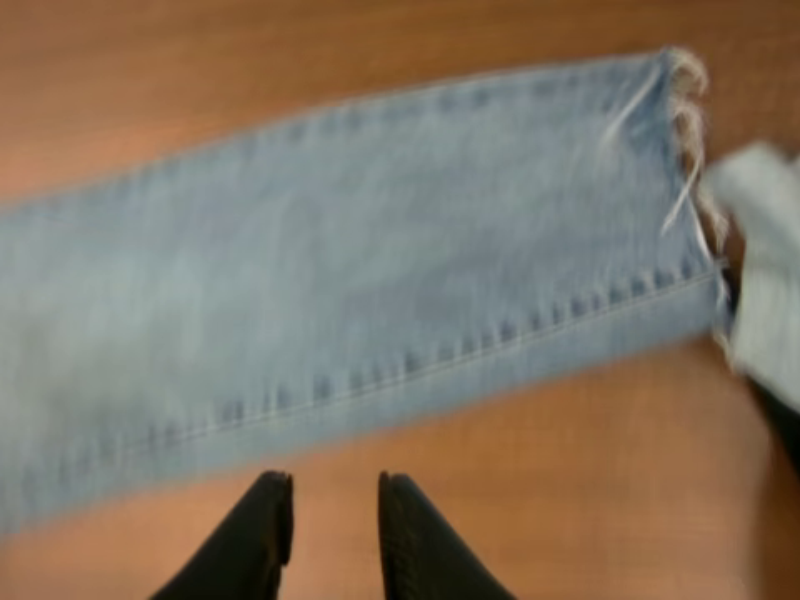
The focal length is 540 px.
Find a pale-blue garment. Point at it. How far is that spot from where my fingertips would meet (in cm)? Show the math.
Where the fingertips would meet: at (333, 496), depth ~ 9.5 cm
Pale-blue garment: at (400, 252), depth ~ 26.0 cm
Ahead = object depth - fingertip depth = 26.0 - 9.5 = 16.5 cm
Right of the fingertips ~ 3.2 cm
Down from the fingertips ~ -5.7 cm
Straight-line distance = sqrt(ahead**2 + right**2 + down**2) = sqrt(16.5**2 + 3.2**2 + (-5.7)**2) = 17.7 cm
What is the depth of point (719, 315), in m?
0.231
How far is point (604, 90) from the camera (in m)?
0.240
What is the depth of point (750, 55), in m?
0.227
